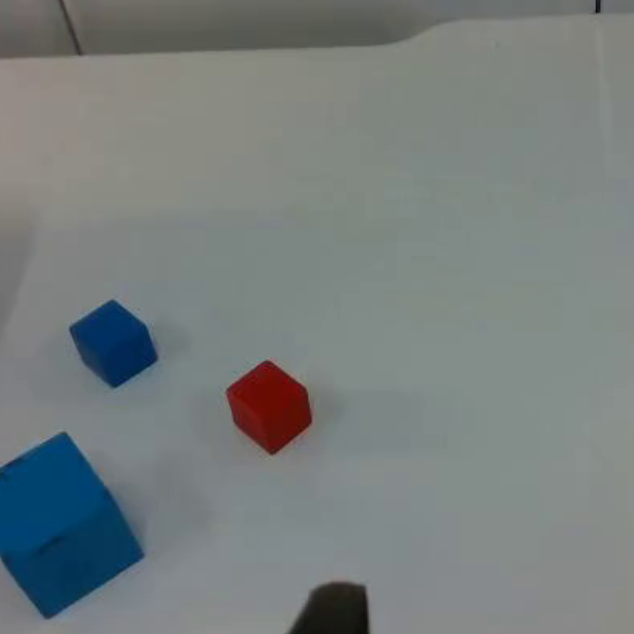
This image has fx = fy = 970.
the big blue block at x=56, y=529 depth (from camera): 40.6 centimeters
the small blue block at x=110, y=337 depth: 50.3 centimeters
the small blue block at x=110, y=337 width: 3.9 centimeters
the small blue block at x=110, y=337 to the big blue block at x=56, y=529 dist: 12.8 centimeters
